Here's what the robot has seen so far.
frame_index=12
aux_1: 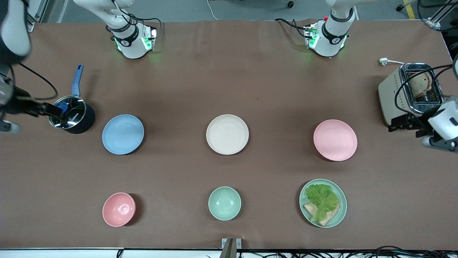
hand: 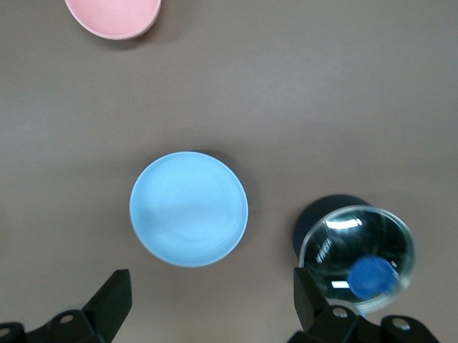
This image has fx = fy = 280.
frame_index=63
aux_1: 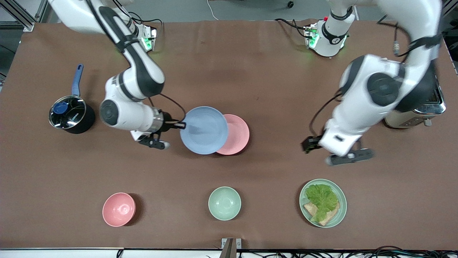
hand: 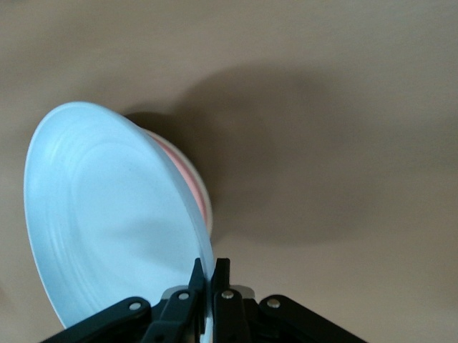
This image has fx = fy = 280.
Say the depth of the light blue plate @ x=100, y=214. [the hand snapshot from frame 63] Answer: 207 mm
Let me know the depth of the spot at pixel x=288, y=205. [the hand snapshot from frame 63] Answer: 301 mm
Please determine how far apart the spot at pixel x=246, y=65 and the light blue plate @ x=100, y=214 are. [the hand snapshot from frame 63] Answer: 178 mm
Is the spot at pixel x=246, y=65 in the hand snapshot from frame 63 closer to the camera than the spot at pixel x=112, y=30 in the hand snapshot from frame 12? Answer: yes
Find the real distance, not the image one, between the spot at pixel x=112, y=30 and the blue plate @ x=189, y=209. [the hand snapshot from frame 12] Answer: 307 mm
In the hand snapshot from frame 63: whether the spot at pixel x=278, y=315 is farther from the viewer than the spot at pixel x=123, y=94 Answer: no
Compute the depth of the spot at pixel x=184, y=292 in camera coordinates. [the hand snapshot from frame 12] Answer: 519 mm
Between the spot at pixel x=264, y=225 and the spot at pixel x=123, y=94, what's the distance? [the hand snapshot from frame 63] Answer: 216 mm
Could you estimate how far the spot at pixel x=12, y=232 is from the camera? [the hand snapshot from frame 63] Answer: 470 mm
